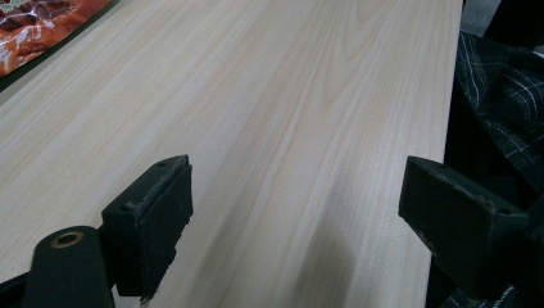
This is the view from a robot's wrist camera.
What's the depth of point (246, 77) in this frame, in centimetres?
17 centimetres
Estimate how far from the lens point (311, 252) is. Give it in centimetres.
12 centimetres
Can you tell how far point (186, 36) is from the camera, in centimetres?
18 centimetres
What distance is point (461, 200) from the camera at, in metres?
0.06 metres
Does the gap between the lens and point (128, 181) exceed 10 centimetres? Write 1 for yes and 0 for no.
1
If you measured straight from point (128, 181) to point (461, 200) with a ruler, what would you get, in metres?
0.13 metres
